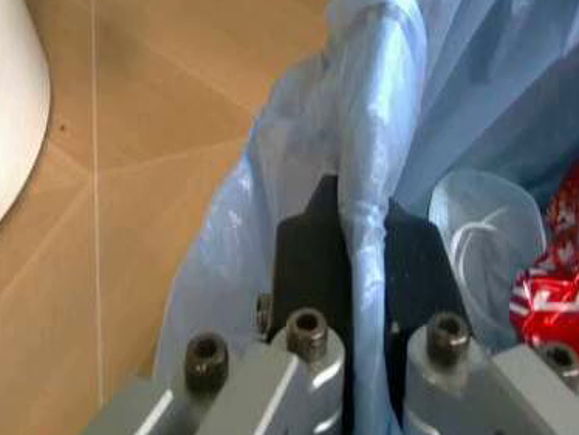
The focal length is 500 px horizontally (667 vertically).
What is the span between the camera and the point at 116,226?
0.528 m

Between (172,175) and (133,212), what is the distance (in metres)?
0.050

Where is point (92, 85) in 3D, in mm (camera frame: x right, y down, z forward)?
(-233, -117, 601)

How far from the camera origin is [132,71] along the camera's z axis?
608 mm

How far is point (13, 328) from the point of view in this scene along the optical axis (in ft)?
1.601

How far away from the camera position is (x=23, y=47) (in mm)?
517

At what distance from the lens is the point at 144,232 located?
524mm

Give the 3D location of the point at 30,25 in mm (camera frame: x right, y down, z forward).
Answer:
(-283, -158, 556)

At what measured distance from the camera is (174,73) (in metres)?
0.608

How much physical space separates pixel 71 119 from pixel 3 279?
15.3 cm

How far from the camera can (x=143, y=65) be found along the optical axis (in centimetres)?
61.3

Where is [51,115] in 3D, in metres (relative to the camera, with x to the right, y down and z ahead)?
(-0.272, -0.088, 0.584)

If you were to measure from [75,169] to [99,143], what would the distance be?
0.034 m

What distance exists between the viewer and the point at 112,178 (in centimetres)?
55.0

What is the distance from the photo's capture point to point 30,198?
541 millimetres

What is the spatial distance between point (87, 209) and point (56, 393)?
0.145 metres

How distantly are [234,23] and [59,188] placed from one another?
0.256 m
